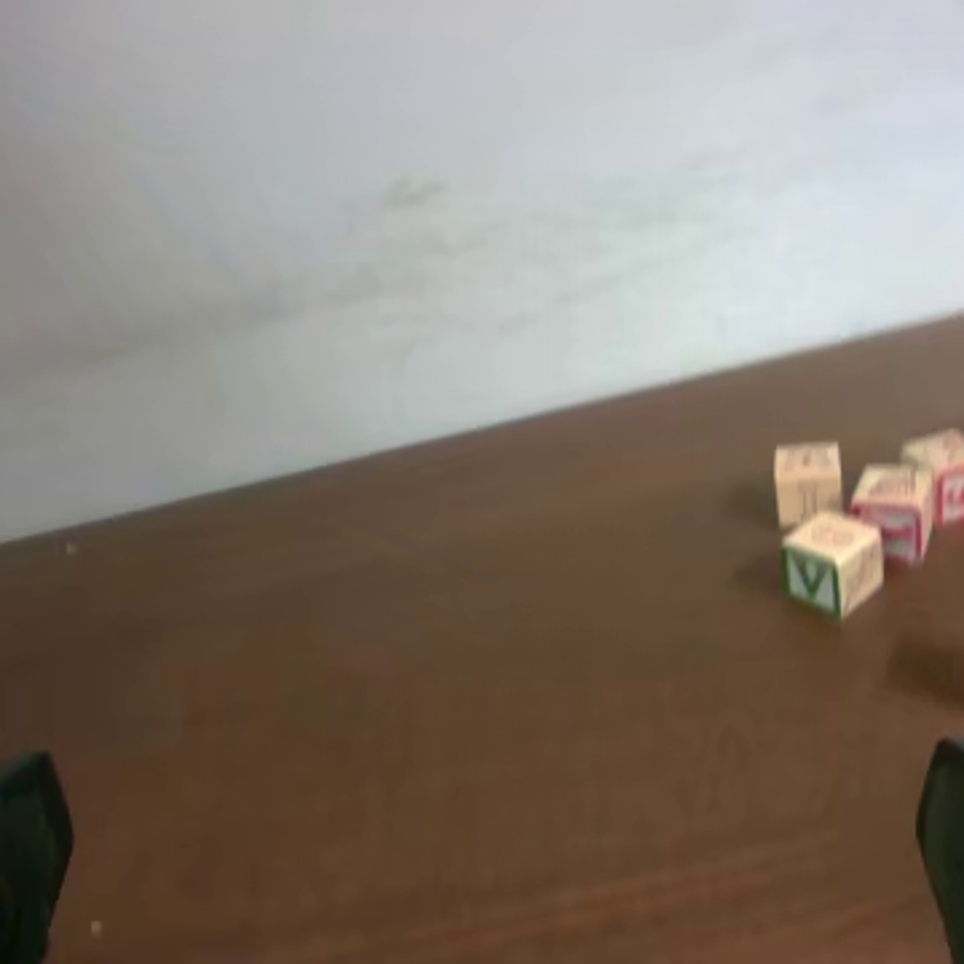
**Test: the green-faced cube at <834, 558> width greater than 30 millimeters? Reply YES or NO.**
YES.

